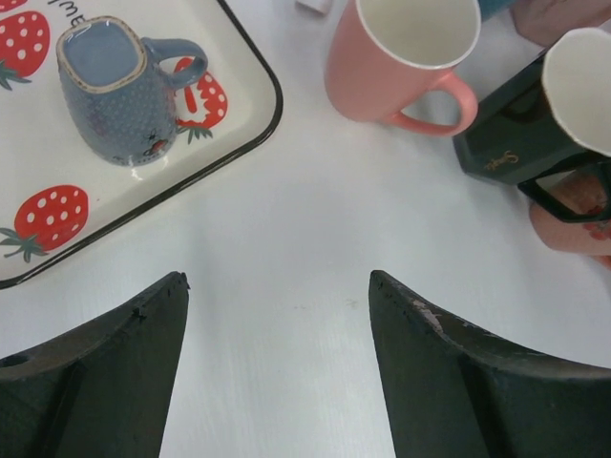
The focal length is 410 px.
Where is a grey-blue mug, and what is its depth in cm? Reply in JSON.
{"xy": [119, 90], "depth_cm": 22.0}
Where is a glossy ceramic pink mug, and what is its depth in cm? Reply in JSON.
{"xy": [403, 40], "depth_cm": 30.0}
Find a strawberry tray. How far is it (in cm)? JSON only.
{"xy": [4, 195], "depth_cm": 28.0}
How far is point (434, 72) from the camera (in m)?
0.246
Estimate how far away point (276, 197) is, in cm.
31.7
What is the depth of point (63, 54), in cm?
21.5
